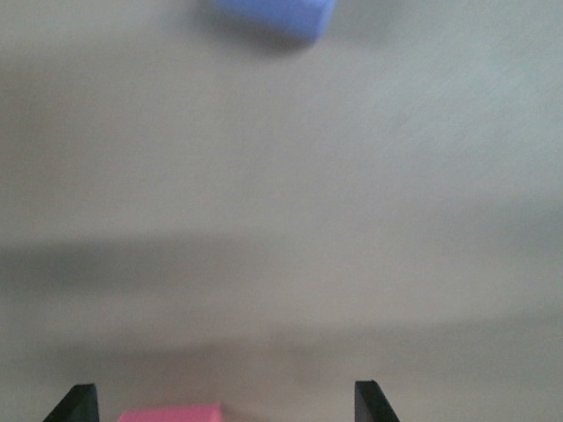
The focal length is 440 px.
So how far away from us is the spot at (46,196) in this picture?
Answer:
9.6 inches
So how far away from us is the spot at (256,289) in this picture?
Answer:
9.7 inches
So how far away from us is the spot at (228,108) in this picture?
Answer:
9.4 inches
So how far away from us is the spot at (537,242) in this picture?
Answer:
9.5 inches
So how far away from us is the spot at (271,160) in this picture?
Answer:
9.5 inches
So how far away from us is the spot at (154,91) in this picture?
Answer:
9.4 inches
